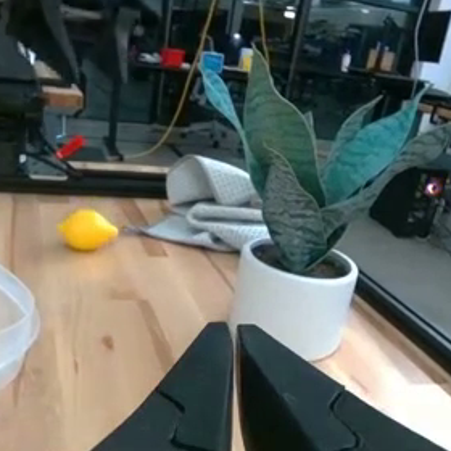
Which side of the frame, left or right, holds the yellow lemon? left
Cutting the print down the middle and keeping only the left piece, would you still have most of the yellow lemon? yes
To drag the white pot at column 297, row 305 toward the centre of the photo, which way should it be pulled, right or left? left
